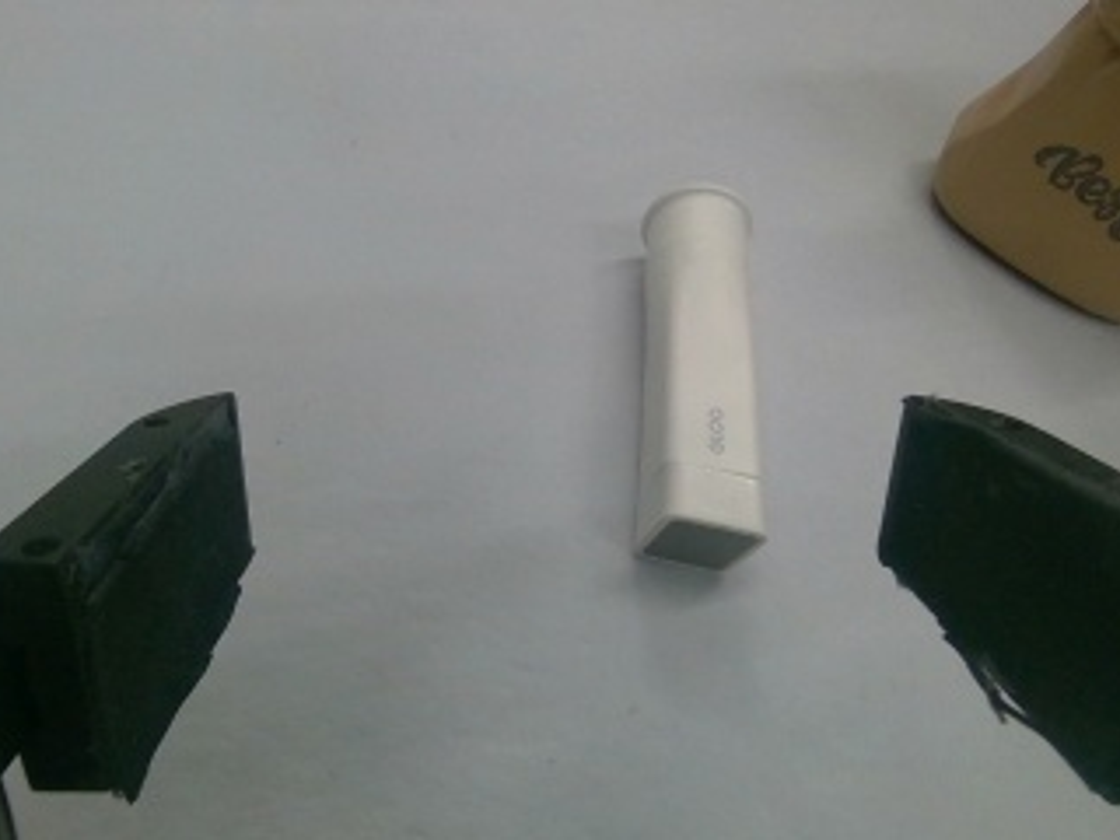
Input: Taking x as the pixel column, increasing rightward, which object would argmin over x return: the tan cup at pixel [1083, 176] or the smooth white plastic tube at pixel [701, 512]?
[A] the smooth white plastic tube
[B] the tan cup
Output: [A] the smooth white plastic tube
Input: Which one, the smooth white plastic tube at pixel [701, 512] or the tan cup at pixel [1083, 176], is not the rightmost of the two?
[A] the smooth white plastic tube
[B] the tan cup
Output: [A] the smooth white plastic tube
